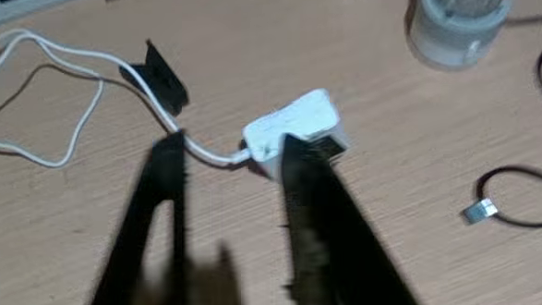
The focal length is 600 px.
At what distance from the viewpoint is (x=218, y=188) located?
42.2 centimetres

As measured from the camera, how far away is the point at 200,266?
1.279ft

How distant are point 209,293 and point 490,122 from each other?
0.233 meters

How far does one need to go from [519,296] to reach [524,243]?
0.036 meters

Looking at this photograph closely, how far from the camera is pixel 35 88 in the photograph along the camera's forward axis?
0.467 metres

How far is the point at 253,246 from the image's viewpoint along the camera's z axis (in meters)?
0.399

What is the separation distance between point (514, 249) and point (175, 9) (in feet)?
1.033

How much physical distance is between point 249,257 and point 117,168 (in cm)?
11.8

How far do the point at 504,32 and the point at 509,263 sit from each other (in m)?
0.190

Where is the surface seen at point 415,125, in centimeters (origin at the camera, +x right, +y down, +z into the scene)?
(10.1, -1.9, 45.1)

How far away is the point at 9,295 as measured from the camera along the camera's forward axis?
0.377 m

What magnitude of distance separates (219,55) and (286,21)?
6.3cm

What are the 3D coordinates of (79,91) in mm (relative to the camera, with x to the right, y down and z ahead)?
(-152, -48, 465)

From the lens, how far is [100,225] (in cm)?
40.5

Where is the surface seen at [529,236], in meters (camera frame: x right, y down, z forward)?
(0.161, 0.054, 0.406)

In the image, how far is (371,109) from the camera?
45.8 cm

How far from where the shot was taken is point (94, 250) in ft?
1.295

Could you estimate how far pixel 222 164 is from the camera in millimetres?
432
